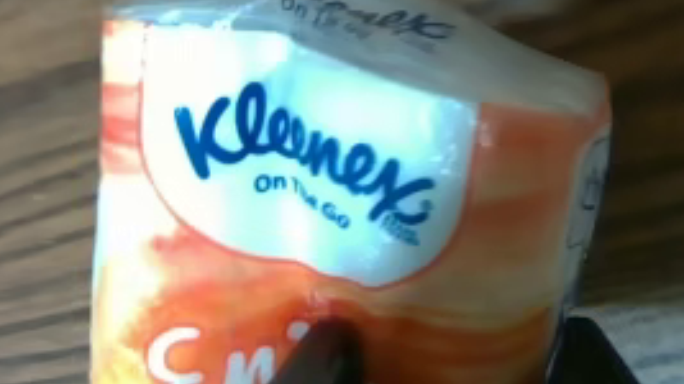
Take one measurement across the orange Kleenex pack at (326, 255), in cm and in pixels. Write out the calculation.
True size ≈ 5.4 cm
Endpoints: (97, 245), (578, 267)
Apparent size = √((578 - 97)² + (267 - 245)²) = 482 px
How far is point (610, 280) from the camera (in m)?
0.104
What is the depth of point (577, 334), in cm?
8.6
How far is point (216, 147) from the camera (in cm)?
8.6
